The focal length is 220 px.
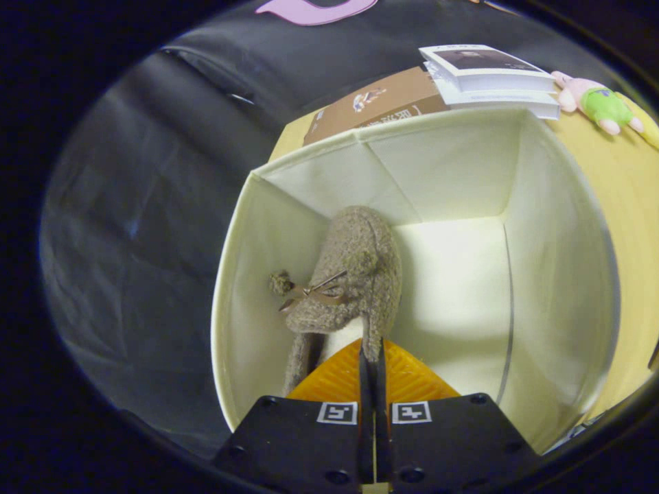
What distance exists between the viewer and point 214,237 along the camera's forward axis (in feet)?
1.907

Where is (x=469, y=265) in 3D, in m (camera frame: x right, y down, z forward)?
(0.135, 0.020, 0.188)

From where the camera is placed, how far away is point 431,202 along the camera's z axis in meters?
0.179

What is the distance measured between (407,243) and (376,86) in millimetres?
355

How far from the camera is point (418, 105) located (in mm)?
233

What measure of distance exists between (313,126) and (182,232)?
0.440 m

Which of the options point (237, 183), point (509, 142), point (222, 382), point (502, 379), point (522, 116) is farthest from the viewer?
point (237, 183)

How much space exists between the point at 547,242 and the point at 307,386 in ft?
0.504

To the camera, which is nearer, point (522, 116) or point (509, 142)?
point (522, 116)

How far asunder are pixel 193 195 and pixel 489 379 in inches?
29.01

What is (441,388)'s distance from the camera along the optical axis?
7.2cm

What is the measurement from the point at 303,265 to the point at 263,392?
0.133 m

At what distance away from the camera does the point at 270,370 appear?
0.485 ft

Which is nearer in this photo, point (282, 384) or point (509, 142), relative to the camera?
point (509, 142)

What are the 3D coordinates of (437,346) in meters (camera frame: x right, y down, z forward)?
(0.104, 0.116, 0.186)

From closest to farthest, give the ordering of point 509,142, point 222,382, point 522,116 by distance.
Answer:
1. point 522,116
2. point 509,142
3. point 222,382

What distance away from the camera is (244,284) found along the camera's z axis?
0.152 meters

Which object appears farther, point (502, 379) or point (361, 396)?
point (502, 379)

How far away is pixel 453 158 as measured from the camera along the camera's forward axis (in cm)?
11.5

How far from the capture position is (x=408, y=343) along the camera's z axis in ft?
0.674

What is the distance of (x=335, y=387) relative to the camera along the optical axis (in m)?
0.085

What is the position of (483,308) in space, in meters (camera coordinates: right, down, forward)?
(0.143, 0.067, 0.169)

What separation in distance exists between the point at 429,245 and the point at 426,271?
3.2 centimetres
